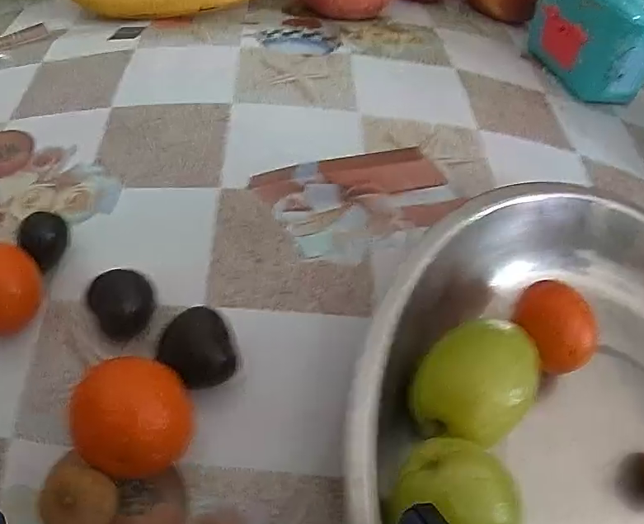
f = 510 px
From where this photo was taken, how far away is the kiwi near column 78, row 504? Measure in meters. 0.124 m.
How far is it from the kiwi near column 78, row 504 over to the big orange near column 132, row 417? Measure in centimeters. approx 3.3 cm
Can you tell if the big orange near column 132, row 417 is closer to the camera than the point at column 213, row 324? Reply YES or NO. YES
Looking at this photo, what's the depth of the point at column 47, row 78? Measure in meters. 0.279 m, roughly.
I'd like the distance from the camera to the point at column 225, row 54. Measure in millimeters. 292 mm.
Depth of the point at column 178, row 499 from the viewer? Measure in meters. Depth: 0.149 m.
